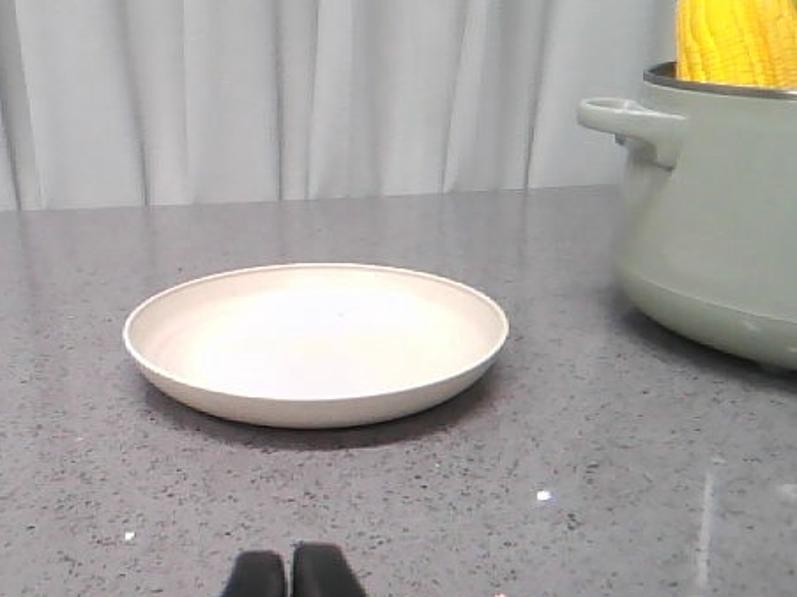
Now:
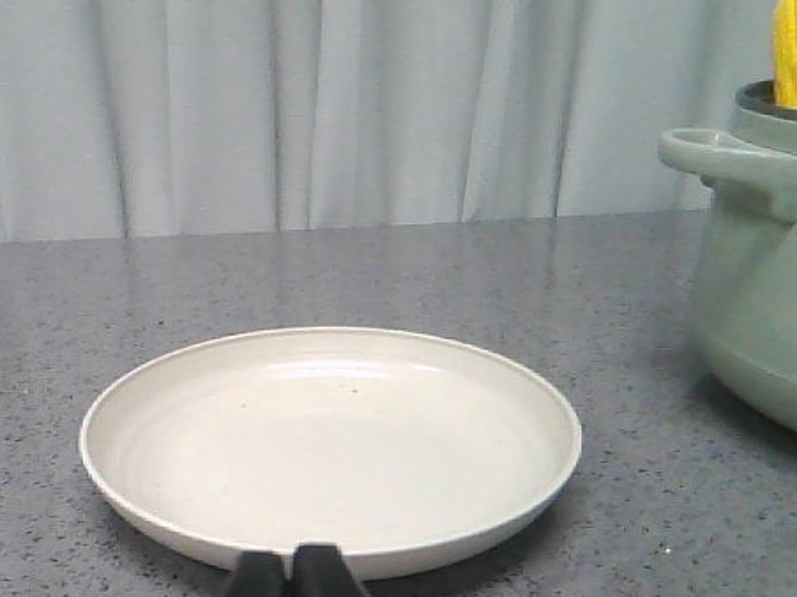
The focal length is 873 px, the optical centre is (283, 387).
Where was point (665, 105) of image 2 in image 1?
[621, 89]
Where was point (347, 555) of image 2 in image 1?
[324, 400]
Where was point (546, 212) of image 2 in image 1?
[517, 186]
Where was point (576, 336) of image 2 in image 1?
[527, 277]
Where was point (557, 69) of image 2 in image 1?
[526, 58]
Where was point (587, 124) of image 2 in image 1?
[553, 106]
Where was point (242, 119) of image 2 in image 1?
[249, 101]
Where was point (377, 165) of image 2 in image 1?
[367, 142]
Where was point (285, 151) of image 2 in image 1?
[286, 130]
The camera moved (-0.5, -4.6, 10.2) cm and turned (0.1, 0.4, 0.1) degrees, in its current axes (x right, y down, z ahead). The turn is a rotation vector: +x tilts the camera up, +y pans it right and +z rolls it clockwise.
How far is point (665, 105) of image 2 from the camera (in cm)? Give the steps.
Match in image 1: (621, 89)
Lens distortion: small
With the camera's turn undone = (621, 89) rotated by (-0.1, -0.4, -0.1) degrees = (613, 91)
Shift in x = 613 - 665 = -52 px
Pixels from centre = 613 - 283 = 330 px
Depth = (focal length * move right - pixels from centre * move ahead) / shift = (873 * (-0.5) - 330 * 10.2) / (-52) = (-436.5 - 3366) / (-52) = -3802.5 / (-52) = 73.1 cm
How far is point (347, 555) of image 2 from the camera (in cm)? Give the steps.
Match in image 1: (324, 400)
Lens distortion: small
With the camera's turn undone = (324, 400) rotated by (-0.1, -0.4, -0.1) degrees = (318, 401)
Shift in y = 401 - 555 = -154 px
Pixels from centre = 401 - 387 = 14 px
Depth = (focal length * move down - pixels from centre * move ahead) / shift = (873 * (-4.6) - 14 * 10.2) / (-154) = (-4015.8 - 142.8) / (-154) = -4158.6 / (-154) = 27.0 cm
